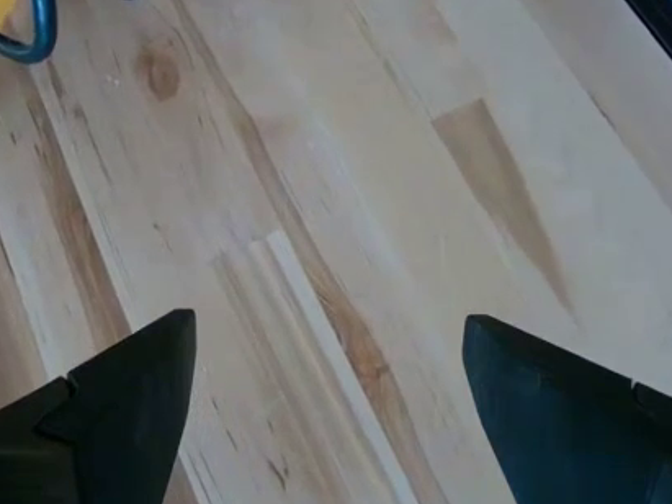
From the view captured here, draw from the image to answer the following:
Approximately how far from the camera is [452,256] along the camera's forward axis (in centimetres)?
27.0

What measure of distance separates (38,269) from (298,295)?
132 mm

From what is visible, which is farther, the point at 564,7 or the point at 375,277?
the point at 564,7

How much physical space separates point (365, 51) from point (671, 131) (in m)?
0.166

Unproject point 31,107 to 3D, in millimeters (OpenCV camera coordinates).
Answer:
(-168, -80, 275)

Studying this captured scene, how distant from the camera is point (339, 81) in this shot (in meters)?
0.291

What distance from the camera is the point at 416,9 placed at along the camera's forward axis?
1.004 feet

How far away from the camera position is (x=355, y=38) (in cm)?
29.8

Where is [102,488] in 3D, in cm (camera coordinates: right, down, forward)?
(-2.9, 2.9, 6.3)

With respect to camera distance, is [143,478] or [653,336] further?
[653,336]

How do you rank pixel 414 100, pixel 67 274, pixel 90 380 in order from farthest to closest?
pixel 414 100, pixel 67 274, pixel 90 380

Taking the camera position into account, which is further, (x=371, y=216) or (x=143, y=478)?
(x=371, y=216)

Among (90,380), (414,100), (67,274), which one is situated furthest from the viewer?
(414,100)

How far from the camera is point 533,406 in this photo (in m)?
0.085

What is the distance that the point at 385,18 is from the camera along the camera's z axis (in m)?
0.303

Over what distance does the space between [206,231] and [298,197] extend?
0.050 m

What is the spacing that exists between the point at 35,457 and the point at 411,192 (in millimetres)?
241

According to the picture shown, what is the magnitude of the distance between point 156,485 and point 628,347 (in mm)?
247

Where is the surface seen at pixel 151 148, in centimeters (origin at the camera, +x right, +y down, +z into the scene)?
(-9.9, -5.5, 27.4)

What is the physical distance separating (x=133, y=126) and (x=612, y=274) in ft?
0.840

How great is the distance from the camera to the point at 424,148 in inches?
11.18

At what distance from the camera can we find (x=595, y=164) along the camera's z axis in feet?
0.945

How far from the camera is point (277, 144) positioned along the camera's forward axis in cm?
27.9
